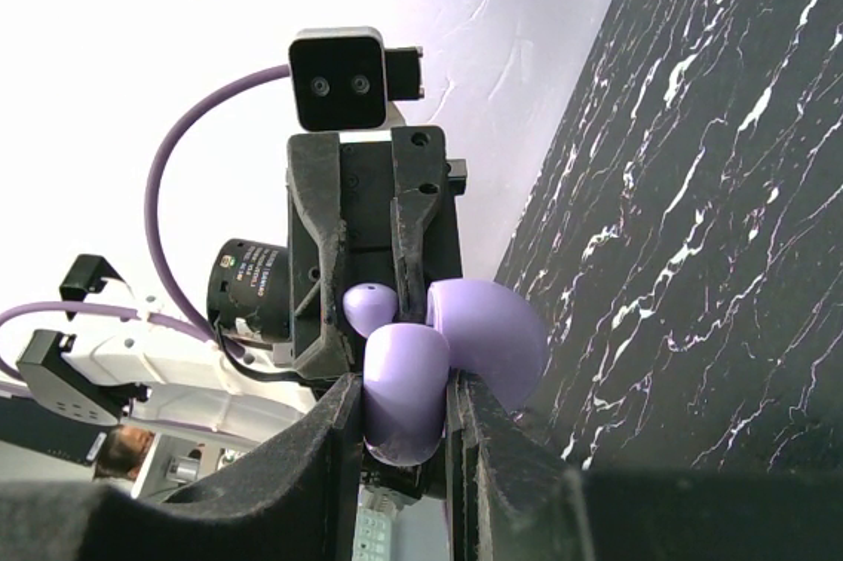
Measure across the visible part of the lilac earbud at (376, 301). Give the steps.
True span: about 1.5 cm
Edge pixels: (347, 321), (393, 290)
Span in the image = sqrt((393 - 347)^2 + (321 - 290)^2) = 55 px
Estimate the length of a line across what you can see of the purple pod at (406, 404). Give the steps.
True span: about 3.3 cm
Edge pixels: (406, 324), (406, 465)
Span in the image = 465 - 324 = 141 px
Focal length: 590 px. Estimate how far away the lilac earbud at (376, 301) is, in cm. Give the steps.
Distance from the camera = focal length * true span / span in the image = 590 * 1.5 / 55 = 16.1 cm
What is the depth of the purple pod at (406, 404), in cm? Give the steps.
Distance from the camera = focal length * true span / span in the image = 590 * 3.3 / 141 = 13.8 cm
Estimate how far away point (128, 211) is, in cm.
75.7
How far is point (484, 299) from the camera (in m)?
0.140
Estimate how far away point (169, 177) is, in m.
0.739
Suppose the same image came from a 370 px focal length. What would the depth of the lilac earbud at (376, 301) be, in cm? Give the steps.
Distance from the camera = focal length * true span / span in the image = 370 * 1.5 / 55 = 10.1 cm
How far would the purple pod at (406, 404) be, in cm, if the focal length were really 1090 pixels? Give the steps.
Distance from the camera = focal length * true span / span in the image = 1090 * 3.3 / 141 = 25.5 cm
